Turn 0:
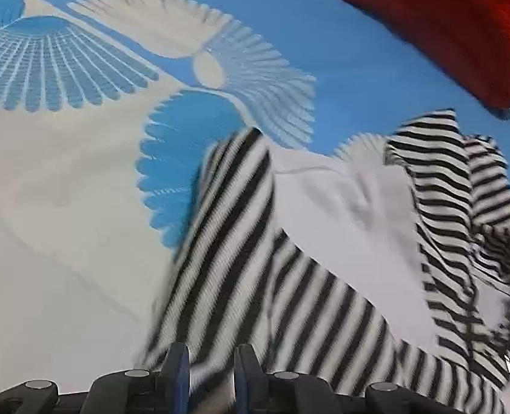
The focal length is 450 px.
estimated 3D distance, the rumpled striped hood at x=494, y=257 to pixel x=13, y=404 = 49.3 cm.
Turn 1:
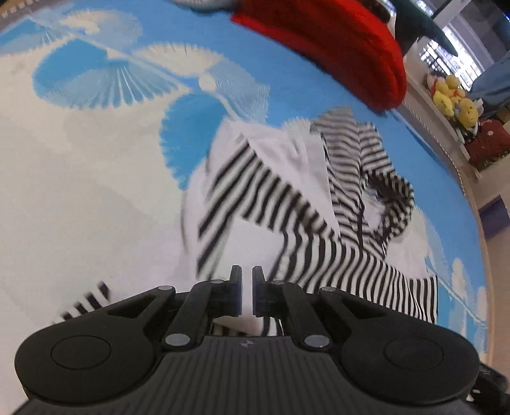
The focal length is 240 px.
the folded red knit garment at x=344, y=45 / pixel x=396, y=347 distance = 71.4 cm.
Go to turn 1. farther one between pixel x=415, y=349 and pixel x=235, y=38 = Pixel x=235, y=38.
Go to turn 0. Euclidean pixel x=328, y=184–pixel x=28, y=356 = 27.6 cm.
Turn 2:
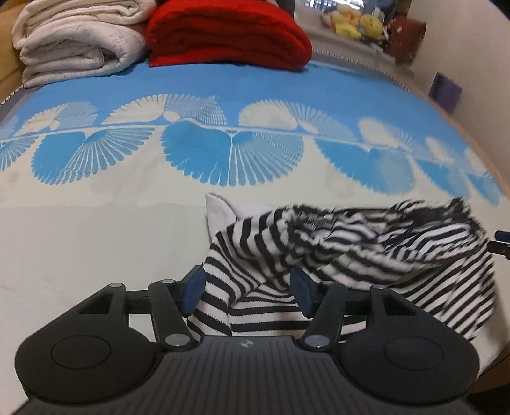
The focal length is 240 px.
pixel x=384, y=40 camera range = 108.8 cm.
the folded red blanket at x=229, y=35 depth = 60.9 cm.
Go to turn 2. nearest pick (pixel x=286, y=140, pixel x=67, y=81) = Pixel x=286, y=140.
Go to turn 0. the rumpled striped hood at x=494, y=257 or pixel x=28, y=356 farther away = The rumpled striped hood at x=494, y=257.
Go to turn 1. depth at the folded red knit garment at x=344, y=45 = 49.9 cm.
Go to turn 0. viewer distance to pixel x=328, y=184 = 39.2 cm.
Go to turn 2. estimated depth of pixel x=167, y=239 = 27.5 cm.
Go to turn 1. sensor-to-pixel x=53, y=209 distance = 17.8 cm.
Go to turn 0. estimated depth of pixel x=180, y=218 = 31.2 cm.
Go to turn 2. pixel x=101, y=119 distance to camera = 42.2 cm.
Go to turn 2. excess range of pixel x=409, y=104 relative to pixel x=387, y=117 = 18.6 cm.
